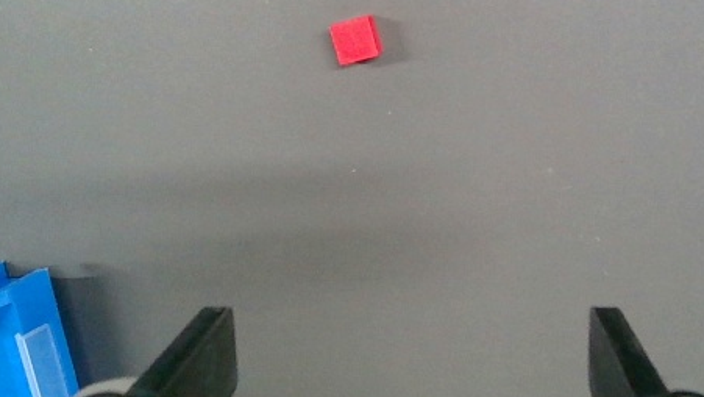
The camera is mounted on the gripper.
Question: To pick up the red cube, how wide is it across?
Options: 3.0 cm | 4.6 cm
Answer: 4.6 cm

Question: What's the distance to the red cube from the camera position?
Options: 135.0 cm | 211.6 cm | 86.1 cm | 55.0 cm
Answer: 55.0 cm

